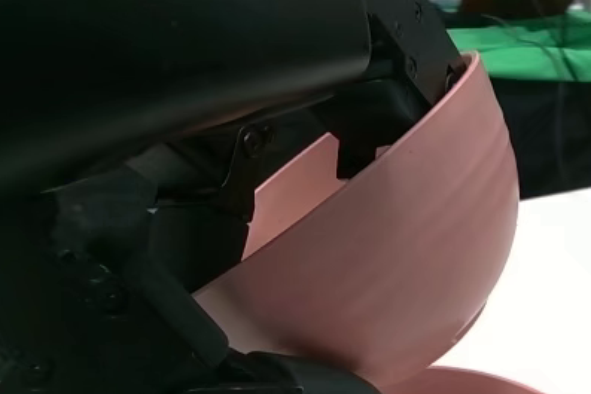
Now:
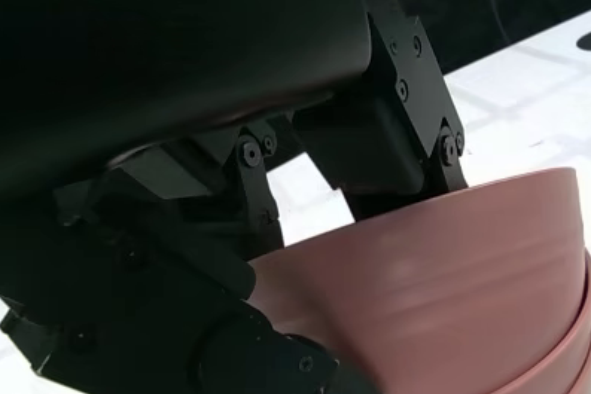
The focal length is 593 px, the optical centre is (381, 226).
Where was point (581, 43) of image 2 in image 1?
out of view
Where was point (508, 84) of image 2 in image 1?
[559, 229]
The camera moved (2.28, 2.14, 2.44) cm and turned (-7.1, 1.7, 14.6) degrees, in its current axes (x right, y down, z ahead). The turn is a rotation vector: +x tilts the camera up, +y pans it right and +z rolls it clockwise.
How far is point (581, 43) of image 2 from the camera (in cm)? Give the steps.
Match in image 1: out of view, so can't triangulate
Depth by eye: about 52.7 cm
